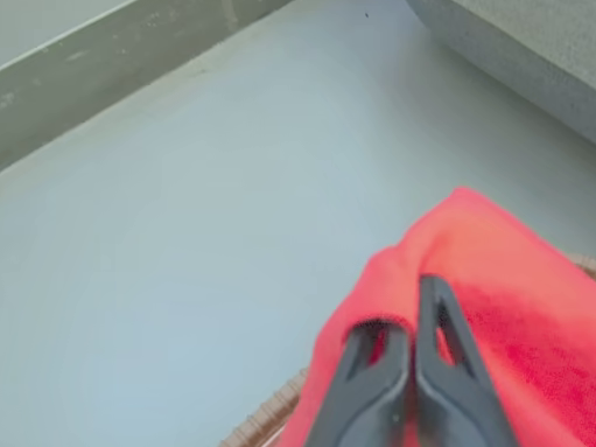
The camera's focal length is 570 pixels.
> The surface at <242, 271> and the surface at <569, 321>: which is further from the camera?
The surface at <242, 271>, I'd say.
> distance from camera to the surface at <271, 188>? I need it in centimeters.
Looks like 44.4 centimetres.
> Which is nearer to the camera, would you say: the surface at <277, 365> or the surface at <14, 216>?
The surface at <277, 365> is the nearer one.
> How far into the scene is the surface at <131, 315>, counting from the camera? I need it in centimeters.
About 39.5 centimetres from the camera.
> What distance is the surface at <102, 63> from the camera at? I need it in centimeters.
The camera is 47.2 centimetres from the surface at <102, 63>.
